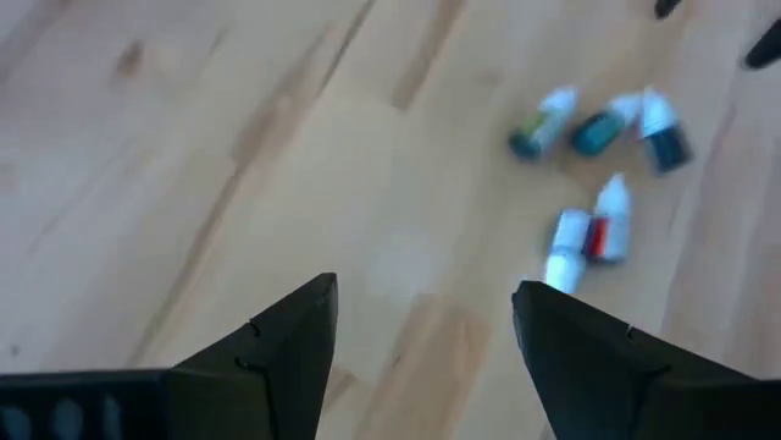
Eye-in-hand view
1. From the small white-capped bottle near (x=608, y=234), in which camera directions and by how much does the white cap near (x=660, y=117) lie? Left/right, up/down, forward/back please. Report lengths in cm. A rough figure will do.
4 centimetres right, 6 centimetres up, 2 centimetres forward
2. Is the small white-capped bottle near (x=608, y=234) under 0.8 centimetres wide?
no
